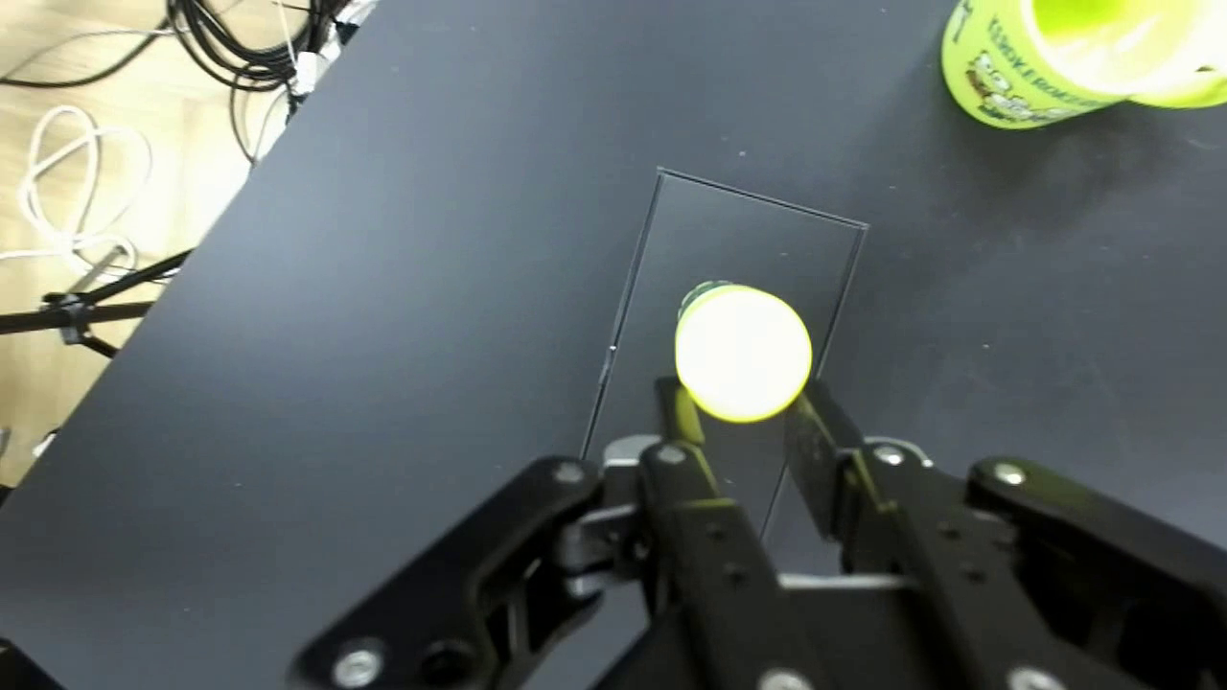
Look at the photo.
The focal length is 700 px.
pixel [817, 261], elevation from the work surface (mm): 78
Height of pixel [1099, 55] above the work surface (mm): 21
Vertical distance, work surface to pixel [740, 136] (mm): 0
